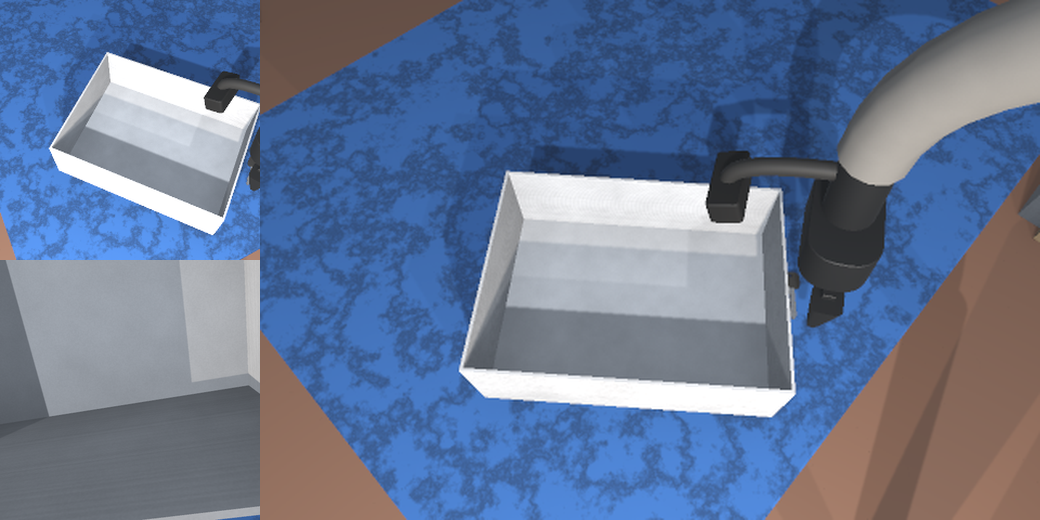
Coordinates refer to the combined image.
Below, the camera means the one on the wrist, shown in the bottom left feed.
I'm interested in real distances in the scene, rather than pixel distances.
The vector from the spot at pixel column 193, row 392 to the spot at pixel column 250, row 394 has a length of 2.7 centimetres.
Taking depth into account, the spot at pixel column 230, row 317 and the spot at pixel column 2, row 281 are 10.8 centimetres apart.
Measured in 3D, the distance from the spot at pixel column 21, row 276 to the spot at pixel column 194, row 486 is 11.5 centimetres.
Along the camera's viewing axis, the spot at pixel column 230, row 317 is 13.7 centimetres out.
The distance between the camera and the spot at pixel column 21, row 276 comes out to 12.9 centimetres.
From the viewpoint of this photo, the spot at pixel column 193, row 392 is 14.9 centimetres away.
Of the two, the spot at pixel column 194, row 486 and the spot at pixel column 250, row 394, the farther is the spot at pixel column 250, row 394.
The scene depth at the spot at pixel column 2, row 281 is 13.0 centimetres.
